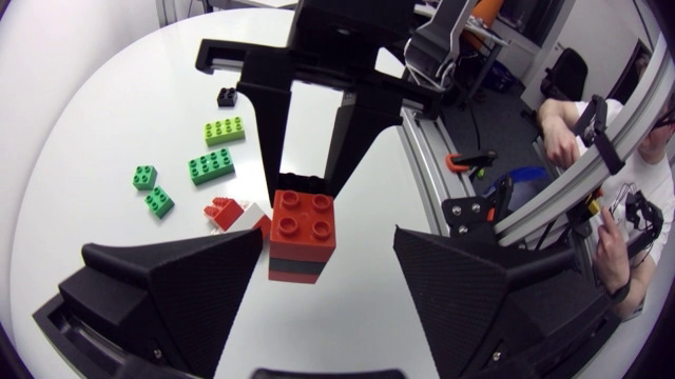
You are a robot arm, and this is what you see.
Operator: Is the red brick at x=304, y=220 or the spot at pixel x=294, y=360 the nearer one?
Robot: The red brick at x=304, y=220.
Operator: From this vantage point, how far off is the spot at pixel x=304, y=101?
Robot: 42.6 cm.
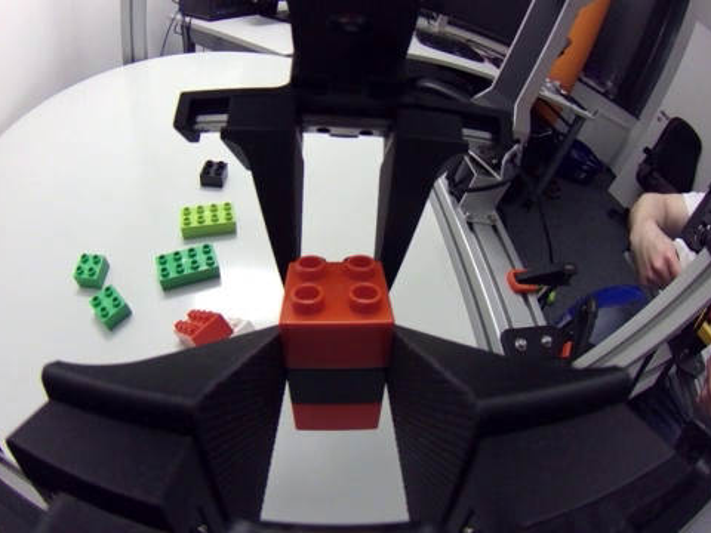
Operator: Is the spot at pixel x=83, y=274 or the red brick at x=336, y=302 the nearer one?
Robot: The red brick at x=336, y=302.
Operator: From this vantage point, how far off is the spot at pixel x=225, y=286?
Robot: 32.1 cm.
